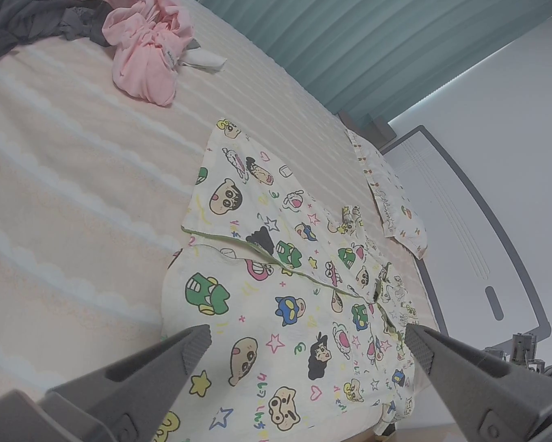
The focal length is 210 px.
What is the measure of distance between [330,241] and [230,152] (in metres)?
0.258

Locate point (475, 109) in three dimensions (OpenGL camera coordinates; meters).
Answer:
(1.317, 0.778, -0.933)

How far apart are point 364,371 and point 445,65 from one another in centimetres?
204.2

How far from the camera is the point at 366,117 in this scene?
1547 mm

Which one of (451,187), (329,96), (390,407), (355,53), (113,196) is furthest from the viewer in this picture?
(329,96)

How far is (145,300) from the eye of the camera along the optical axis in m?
0.169

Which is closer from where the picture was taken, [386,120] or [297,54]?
[297,54]

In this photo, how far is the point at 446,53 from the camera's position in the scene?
1006mm

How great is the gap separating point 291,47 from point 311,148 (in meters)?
1.051

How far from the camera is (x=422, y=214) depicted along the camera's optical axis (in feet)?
3.303

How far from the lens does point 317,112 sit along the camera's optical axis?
0.984m

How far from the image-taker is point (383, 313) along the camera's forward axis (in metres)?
0.405

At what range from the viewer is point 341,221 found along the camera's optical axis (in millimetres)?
514

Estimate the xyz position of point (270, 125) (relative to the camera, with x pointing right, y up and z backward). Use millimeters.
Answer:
(-18, 245, -518)

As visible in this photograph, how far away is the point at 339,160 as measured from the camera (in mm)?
790

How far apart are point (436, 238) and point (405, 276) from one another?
440mm

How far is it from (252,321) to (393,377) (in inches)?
13.39

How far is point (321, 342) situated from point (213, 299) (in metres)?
0.170

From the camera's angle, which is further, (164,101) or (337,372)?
(164,101)

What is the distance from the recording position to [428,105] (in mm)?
1274

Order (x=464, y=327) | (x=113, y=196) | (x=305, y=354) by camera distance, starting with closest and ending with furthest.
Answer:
(x=113, y=196)
(x=305, y=354)
(x=464, y=327)

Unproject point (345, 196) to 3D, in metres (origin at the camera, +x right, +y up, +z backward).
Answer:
(0.211, 0.076, -0.620)

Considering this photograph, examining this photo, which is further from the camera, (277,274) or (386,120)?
(386,120)
